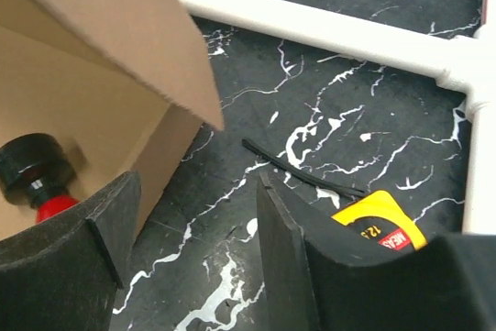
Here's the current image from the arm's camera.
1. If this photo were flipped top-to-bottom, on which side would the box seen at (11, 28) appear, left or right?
Left.
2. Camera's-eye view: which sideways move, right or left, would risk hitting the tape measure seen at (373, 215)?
Right.
